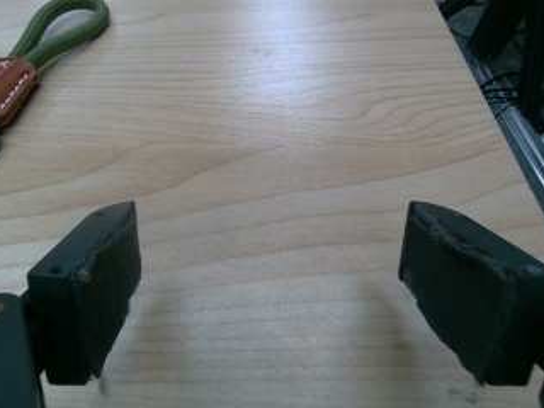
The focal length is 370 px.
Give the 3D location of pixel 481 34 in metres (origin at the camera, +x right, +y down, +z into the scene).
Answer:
(0.640, -0.519, 1.183)

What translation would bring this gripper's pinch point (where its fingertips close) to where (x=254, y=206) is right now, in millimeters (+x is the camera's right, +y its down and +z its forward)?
(-5, -6, 15)

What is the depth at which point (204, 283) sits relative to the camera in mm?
111

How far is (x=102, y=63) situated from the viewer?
169 millimetres

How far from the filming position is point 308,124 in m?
0.151

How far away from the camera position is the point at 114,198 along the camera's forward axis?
0.127 m

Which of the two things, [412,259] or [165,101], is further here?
[165,101]

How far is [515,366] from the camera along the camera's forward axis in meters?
0.069

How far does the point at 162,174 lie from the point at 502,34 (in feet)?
4.480

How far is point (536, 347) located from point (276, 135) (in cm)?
10.5

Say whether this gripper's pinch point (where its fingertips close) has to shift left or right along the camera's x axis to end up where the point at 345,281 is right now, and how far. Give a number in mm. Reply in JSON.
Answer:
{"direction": "right", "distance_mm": 23}

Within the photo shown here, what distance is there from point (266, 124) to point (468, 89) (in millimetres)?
91

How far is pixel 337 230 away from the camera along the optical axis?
124mm

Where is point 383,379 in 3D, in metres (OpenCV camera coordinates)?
(0.029, 0.046, 0.099)

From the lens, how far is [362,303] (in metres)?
0.110

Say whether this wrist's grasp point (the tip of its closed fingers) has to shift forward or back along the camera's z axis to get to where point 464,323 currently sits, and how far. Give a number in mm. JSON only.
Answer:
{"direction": "back", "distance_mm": 38}

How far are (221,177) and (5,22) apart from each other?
162 mm

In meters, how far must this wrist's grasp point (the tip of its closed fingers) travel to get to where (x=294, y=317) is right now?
0.028

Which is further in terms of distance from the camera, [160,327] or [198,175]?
[198,175]

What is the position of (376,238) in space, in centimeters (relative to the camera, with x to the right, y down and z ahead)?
(3.4, 1.1, 12.3)

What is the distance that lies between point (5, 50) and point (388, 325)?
211mm

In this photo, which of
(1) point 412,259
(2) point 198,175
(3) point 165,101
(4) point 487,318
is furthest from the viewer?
(3) point 165,101

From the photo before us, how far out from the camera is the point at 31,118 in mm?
147

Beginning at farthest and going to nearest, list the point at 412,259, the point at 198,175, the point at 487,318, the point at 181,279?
the point at 198,175, the point at 181,279, the point at 412,259, the point at 487,318

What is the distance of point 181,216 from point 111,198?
0.027m

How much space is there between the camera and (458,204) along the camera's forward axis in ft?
0.435

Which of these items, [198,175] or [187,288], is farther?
[198,175]
